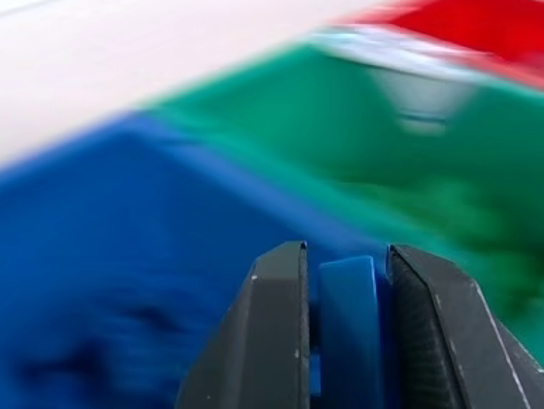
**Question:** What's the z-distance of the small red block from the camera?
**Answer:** I can't find the small red block in this picture.

